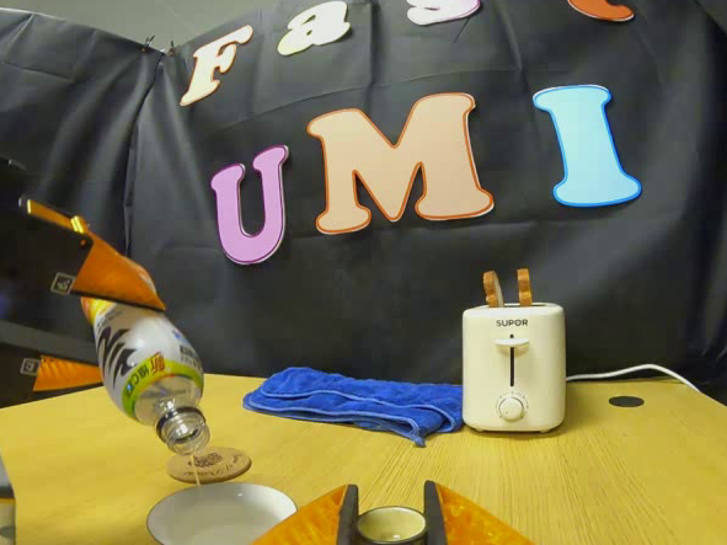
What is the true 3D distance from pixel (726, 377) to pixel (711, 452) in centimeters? 37 cm
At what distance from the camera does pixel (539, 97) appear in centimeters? 71 cm
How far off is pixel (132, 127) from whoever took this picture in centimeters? 124 cm
